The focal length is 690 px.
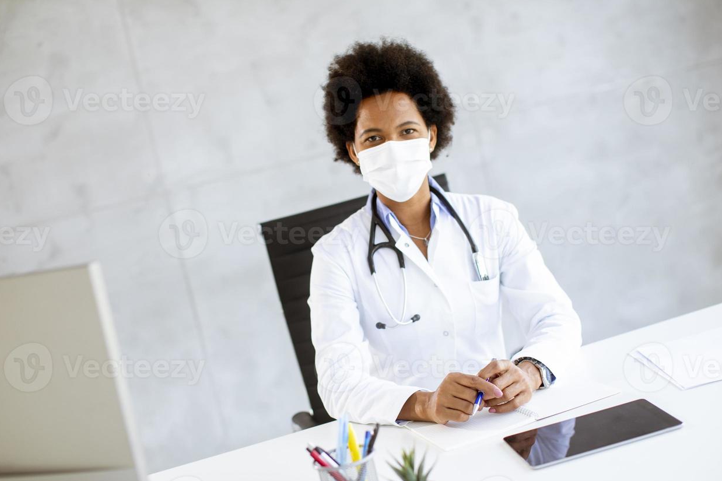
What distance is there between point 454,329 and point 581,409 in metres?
0.56

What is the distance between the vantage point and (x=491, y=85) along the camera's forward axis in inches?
130

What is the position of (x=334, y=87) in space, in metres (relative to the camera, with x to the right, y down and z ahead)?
(-0.08, -0.47, 2.11)

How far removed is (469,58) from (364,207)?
157 centimetres

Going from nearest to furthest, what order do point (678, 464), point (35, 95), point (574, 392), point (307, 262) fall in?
point (678, 464) < point (574, 392) < point (307, 262) < point (35, 95)

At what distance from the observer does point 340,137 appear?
2163 mm

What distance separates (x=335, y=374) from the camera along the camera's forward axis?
1.68 metres

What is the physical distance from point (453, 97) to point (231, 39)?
1.07 meters

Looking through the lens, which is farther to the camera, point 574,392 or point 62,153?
point 62,153

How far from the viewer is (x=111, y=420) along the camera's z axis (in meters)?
0.87

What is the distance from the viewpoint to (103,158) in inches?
123

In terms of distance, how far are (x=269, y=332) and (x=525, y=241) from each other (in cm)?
162

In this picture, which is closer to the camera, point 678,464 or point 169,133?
point 678,464

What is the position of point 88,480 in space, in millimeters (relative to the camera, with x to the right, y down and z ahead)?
(-353, 312, 894)

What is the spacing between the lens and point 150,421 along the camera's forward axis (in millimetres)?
3186

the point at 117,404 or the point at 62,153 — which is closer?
the point at 117,404

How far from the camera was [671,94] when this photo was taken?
3.42 m

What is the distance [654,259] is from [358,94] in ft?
7.09

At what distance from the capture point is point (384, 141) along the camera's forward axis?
6.32ft

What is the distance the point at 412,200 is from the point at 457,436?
0.82 metres

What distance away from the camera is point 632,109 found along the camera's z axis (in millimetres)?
3396

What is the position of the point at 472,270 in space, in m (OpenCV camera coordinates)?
(0.31, 0.09, 1.92)

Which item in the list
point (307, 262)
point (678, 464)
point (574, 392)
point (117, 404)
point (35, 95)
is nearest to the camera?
point (117, 404)
